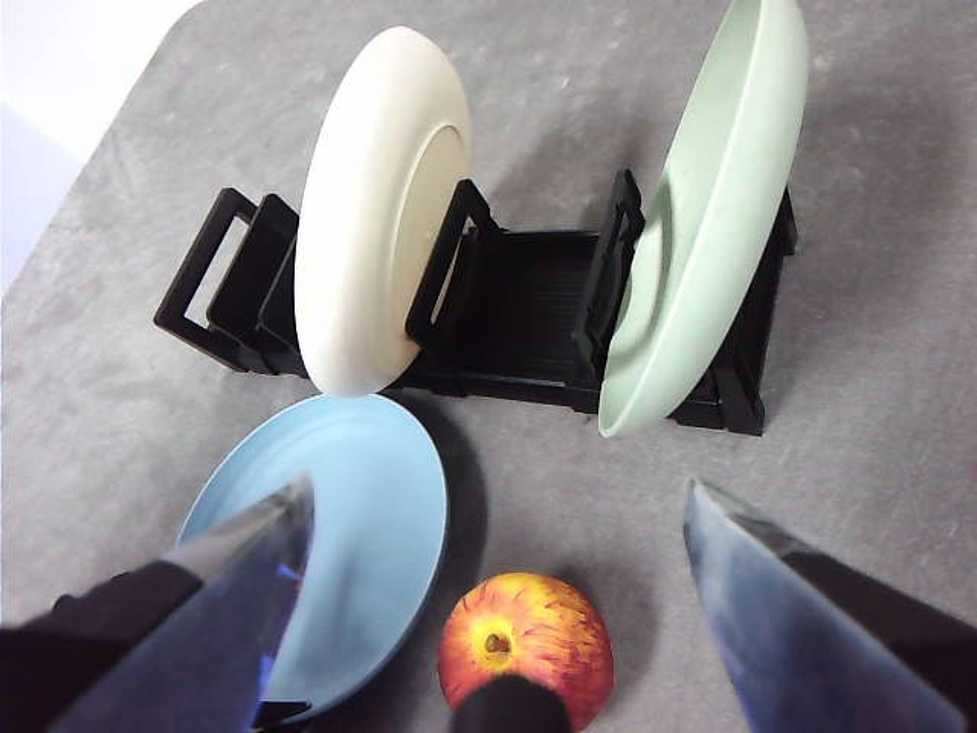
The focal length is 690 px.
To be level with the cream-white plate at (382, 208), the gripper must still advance 19.4cm.
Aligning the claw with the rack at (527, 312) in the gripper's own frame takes 1.8cm right and 5.4cm down.
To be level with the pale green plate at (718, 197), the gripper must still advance 9.3cm.
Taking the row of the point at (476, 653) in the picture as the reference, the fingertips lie above it.
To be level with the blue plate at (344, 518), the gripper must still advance 24.8cm.
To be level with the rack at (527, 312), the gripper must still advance 30.1cm.
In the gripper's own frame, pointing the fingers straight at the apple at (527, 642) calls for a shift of 1.1cm right and 13.3cm down.
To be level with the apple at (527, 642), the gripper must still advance 10.4cm.
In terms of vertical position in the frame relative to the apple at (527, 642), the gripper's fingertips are further up.
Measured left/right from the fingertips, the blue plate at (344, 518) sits 9.6cm left.
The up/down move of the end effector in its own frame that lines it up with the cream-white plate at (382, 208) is 2.7cm up.
